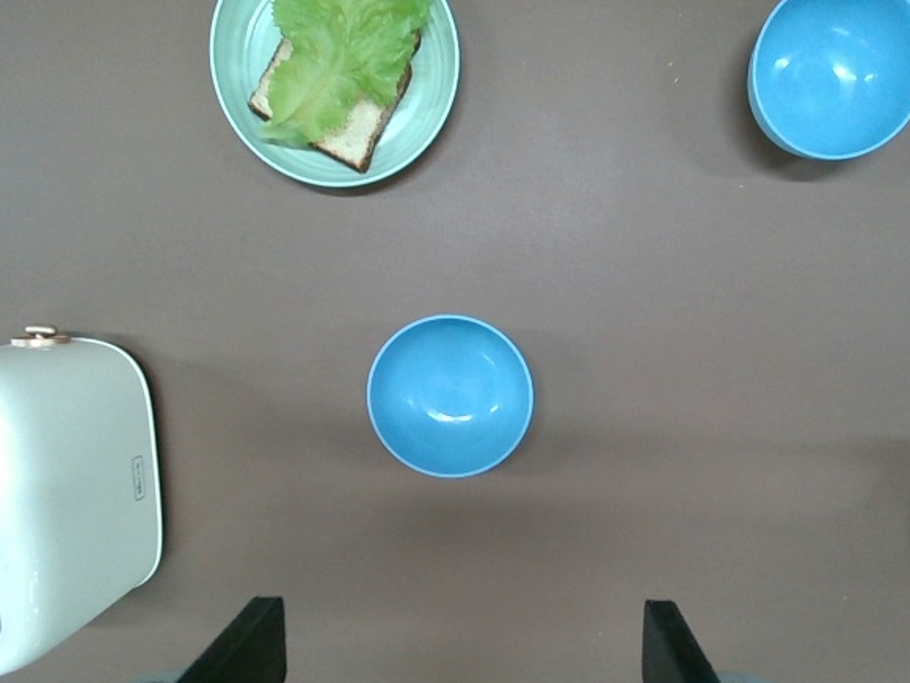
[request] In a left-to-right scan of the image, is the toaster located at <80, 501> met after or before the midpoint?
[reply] before
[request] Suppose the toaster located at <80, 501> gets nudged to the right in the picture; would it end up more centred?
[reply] yes
